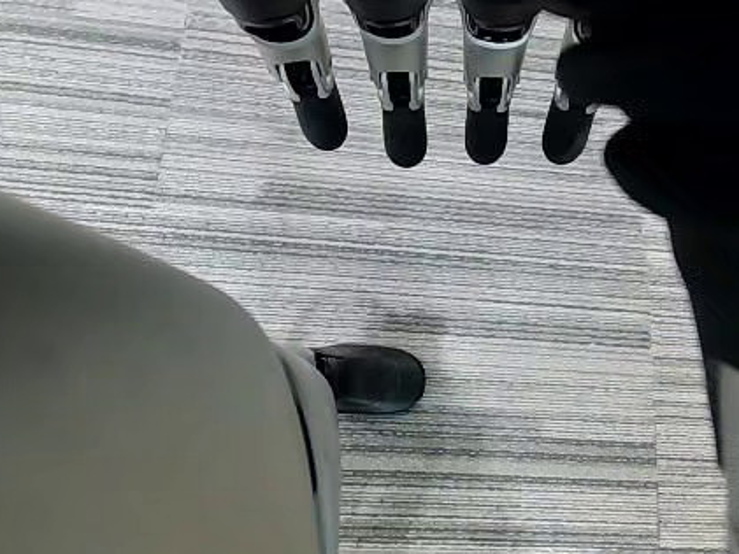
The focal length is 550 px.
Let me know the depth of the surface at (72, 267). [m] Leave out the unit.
0.119
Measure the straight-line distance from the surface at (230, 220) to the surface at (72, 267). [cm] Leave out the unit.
44.6
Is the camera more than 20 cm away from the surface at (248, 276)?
yes
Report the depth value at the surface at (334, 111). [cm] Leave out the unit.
17.2
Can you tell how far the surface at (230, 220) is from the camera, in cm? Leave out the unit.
55.6
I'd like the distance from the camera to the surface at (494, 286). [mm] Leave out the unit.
544
